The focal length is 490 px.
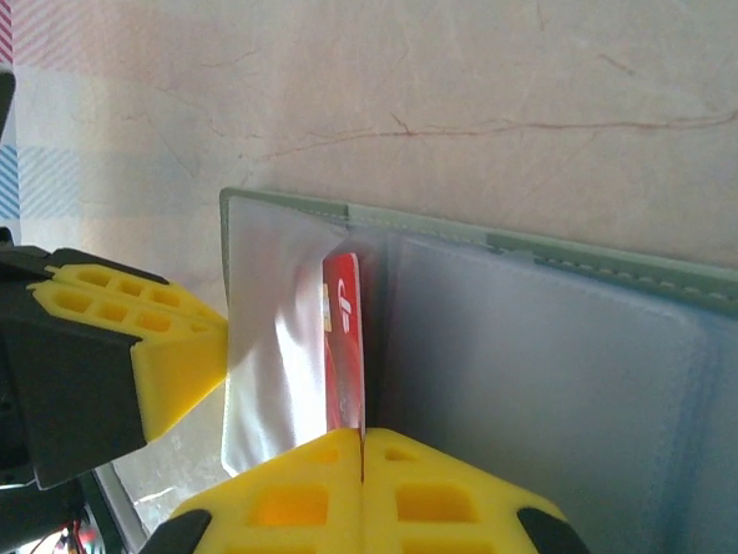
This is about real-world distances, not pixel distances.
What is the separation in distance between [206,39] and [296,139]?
2.74 inches

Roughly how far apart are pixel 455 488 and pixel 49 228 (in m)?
0.454

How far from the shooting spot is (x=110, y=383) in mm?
138

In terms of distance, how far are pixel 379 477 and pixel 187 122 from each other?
0.168 m

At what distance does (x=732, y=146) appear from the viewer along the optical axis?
0.069 meters

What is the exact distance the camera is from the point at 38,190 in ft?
1.410

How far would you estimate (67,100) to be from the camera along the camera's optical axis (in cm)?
32.7

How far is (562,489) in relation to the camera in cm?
8.8

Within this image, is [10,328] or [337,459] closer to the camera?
[337,459]

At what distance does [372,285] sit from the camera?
0.116 metres

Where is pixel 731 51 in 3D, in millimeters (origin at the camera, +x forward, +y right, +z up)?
(68, 50, 31)

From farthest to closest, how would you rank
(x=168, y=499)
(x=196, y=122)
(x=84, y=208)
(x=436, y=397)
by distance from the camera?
(x=84, y=208), (x=168, y=499), (x=196, y=122), (x=436, y=397)

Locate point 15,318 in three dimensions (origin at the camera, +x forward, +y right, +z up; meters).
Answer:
(0.126, -0.094, -0.011)

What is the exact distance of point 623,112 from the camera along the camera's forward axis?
3.08 inches

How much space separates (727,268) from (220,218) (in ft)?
0.508

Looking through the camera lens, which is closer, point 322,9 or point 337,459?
point 337,459

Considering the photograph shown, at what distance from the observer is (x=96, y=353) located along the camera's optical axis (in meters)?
0.134

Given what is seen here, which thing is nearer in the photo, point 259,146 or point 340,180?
point 340,180

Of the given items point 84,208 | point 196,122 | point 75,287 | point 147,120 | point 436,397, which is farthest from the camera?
point 84,208

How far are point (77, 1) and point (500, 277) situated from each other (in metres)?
0.327

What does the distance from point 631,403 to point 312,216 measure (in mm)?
89

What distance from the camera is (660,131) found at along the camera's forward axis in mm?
75

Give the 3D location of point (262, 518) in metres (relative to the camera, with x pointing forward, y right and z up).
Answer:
(0.069, -0.015, -0.034)
